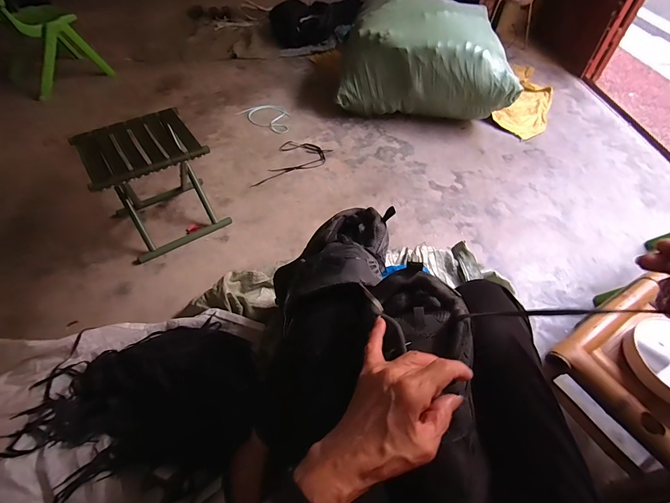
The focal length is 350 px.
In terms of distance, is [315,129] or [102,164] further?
[315,129]

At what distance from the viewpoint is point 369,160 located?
1.457m

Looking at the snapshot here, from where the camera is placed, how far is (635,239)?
3.987 feet

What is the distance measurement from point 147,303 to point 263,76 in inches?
61.83

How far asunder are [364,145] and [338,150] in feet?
0.409

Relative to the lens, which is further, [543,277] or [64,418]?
[543,277]

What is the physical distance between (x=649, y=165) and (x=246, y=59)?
6.999 ft

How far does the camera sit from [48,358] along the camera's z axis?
858 mm

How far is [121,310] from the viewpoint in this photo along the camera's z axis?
3.251ft

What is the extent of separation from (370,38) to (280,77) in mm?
773

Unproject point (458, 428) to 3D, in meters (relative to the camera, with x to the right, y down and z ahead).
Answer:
(0.126, 0.180, 0.353)

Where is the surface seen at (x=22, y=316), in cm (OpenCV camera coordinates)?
(-87.5, 18.3, 97.3)

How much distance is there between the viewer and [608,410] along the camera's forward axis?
600 mm

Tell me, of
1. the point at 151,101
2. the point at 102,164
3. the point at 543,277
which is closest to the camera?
the point at 102,164

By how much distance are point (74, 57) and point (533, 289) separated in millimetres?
2461

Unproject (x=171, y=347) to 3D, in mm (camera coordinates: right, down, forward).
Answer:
(-367, 216, 781)

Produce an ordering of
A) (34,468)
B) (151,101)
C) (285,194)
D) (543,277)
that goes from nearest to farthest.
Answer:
(34,468), (543,277), (285,194), (151,101)

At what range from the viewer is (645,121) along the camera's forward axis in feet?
5.918

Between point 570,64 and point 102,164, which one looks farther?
point 570,64

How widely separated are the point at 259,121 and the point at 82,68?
3.572 ft

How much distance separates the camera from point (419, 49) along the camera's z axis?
1.398 metres

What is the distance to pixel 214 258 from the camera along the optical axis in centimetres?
109.7

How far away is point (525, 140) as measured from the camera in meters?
1.582
